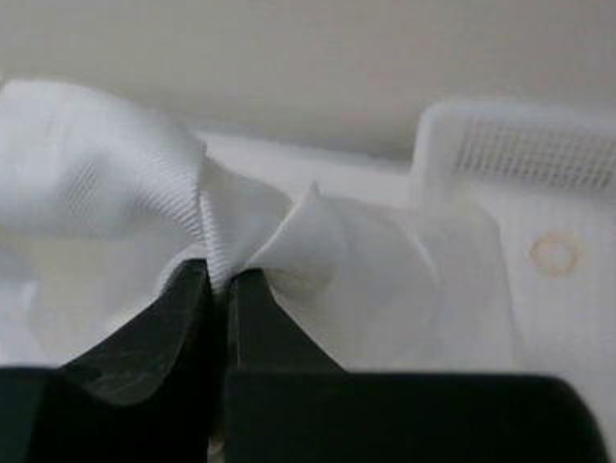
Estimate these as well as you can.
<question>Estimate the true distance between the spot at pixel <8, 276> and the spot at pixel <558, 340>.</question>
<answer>About 60.1 cm.</answer>
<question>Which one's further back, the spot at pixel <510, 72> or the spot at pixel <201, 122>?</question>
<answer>The spot at pixel <201, 122>.</answer>
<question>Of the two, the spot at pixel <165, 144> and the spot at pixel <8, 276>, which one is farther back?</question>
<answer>The spot at pixel <8, 276>.</answer>
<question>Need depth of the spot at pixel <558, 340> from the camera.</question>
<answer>About 65.6 cm.</answer>
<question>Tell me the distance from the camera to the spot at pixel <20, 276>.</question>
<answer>About 15.7 cm.</answer>
